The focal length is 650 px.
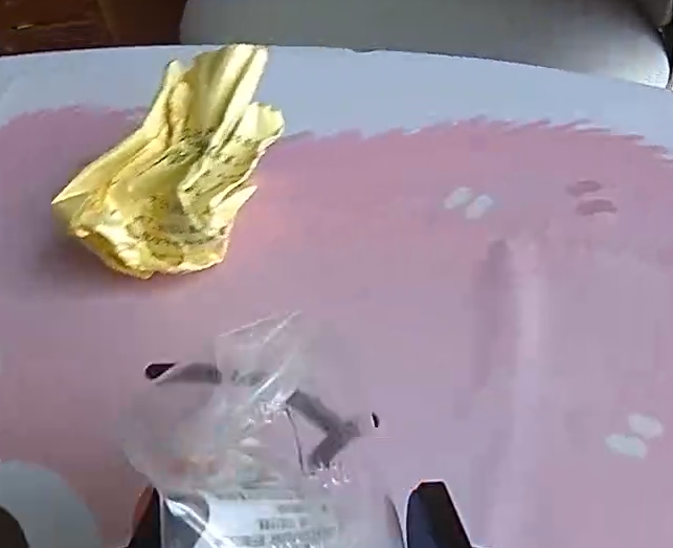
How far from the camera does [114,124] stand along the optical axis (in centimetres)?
25.1

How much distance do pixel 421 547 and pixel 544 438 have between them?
0.235ft

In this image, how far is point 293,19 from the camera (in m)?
0.618

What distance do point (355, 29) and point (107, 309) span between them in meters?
0.478

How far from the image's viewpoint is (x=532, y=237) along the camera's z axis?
0.198 meters

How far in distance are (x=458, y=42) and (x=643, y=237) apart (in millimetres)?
426

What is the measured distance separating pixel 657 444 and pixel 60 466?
0.166 m

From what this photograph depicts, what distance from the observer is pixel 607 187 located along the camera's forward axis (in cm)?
20.8

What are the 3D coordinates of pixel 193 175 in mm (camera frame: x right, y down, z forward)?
(-43, -30, 189)

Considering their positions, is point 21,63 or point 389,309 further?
point 21,63

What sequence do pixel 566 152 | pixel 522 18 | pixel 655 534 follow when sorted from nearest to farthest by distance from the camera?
pixel 655 534, pixel 566 152, pixel 522 18

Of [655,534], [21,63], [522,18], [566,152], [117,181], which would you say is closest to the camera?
[655,534]

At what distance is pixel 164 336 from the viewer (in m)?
0.188

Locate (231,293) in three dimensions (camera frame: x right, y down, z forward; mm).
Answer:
(-32, 6, 196)

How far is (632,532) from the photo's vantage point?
142 millimetres

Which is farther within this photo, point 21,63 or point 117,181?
point 21,63

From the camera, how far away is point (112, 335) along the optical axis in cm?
19.0

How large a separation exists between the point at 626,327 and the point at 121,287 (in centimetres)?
15.7

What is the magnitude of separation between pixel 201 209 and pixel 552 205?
11.2cm

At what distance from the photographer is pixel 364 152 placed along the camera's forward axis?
225 millimetres

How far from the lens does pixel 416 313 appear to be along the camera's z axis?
0.185m

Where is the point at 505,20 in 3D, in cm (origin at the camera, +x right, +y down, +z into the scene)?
(16.6, -25.0, 58.7)
